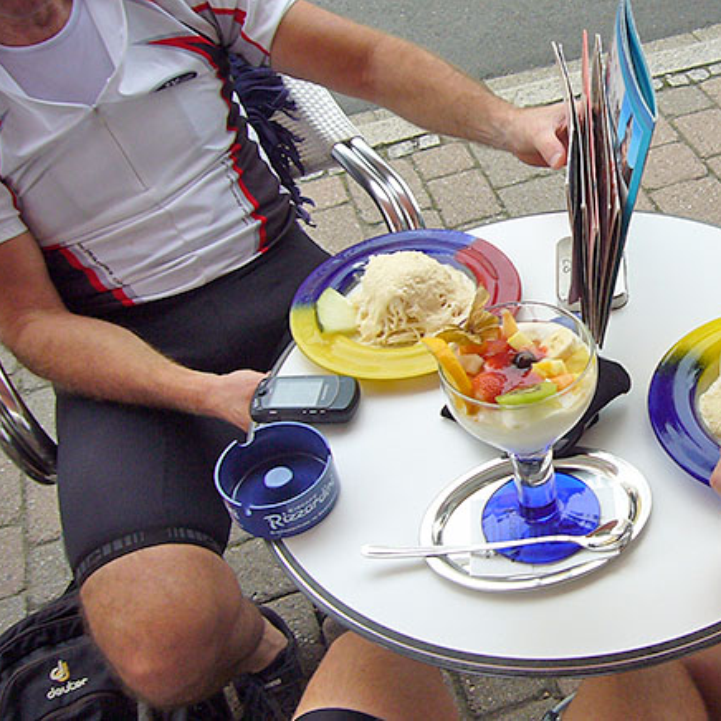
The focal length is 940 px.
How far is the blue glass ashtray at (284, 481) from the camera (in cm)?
83.3
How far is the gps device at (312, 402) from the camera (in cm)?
94.7
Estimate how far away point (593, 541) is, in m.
0.736
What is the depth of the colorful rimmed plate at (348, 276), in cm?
98.8
